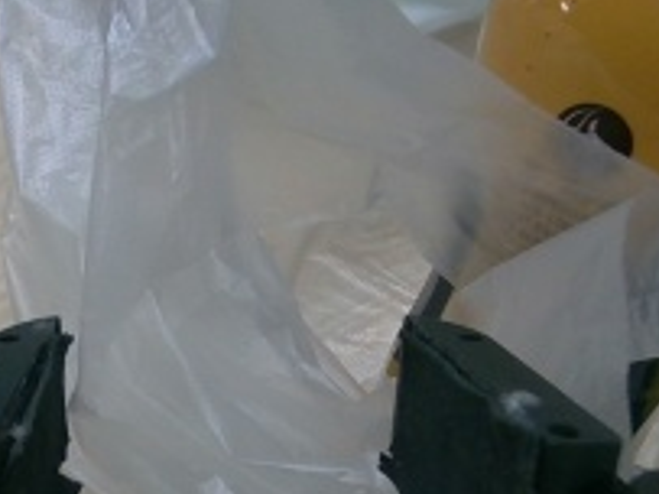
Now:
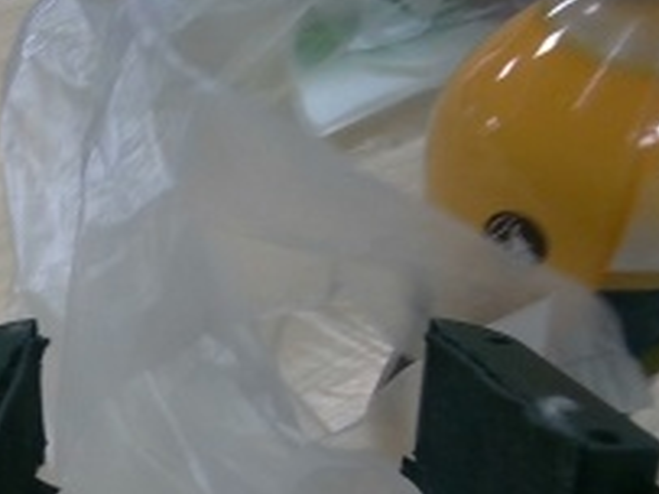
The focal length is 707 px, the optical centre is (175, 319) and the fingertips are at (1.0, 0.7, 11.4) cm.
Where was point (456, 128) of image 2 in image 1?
[517, 16]
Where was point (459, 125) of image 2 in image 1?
[521, 12]
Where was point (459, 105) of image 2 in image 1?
out of view
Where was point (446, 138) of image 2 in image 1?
[506, 27]
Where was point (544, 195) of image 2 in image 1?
[631, 85]
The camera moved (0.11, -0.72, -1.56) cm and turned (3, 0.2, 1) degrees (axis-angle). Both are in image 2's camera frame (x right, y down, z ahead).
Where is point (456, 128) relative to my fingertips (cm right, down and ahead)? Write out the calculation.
Match in image 1: (517, 16)
Lens distortion: small
Corrected for the turn = (517, 16) rotated by (-3, -0.2, -1) degrees = (502, 54)
Disparity in y = 54 - 128 = -74 px
Pixels from centre = 54 - 319 = -265 px
Depth = (focal length * move down - pixels from centre * move ahead) / disparity = (707 * (-0.72) - (-265) * (-1.56)) / (-74) = (-509.04 - 413.4) / (-74) = -922.44 / (-74) = 12.5 cm
Right of the camera = (x - centre x) * depth / focal length = (456 - 175) * 12.5 / 707 = 5.0 cm
Down from the camera = (y - centre y) * depth / focal length = (128 - 319) * 12.5 / 707 = -3.4 cm
From the fingertips = (right, down, depth) - fingertips = (5.0, -3.4, 12.5) - (1.0, 0.7, 11.4) = (4.0, -4.1, 1.1) cm
Between the fingers? no
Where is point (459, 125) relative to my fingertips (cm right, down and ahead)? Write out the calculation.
Match in image 1: (521, 12)
Lens distortion: small
Corrected for the turn = (521, 12) rotated by (-3, -0.2, -1) degrees = (506, 50)
Disparity in y = 50 - 125 = -75 px
Pixels from centre = 50 - 319 = -269 px
Depth = (focal length * move down - pixels from centre * move ahead) / disparity = (707 * (-0.72) - (-269) * (-1.56)) / (-75) = (-509.04 - 419.64) / (-75) = -928.68 / (-75) = 12.4 cm
Right of the camera = (x - centre x) * depth / focal length = (459 - 175) * 12.4 / 707 = 5.0 cm
Down from the camera = (y - centre y) * depth / focal length = (125 - 319) * 12.4 / 707 = -3.4 cm
From the fingertips = (right, down, depth) - fingertips = (5.0, -3.4, 12.4) - (1.0, 0.7, 11.4) = (4.0, -4.1, 1.0) cm
Between the fingers? no
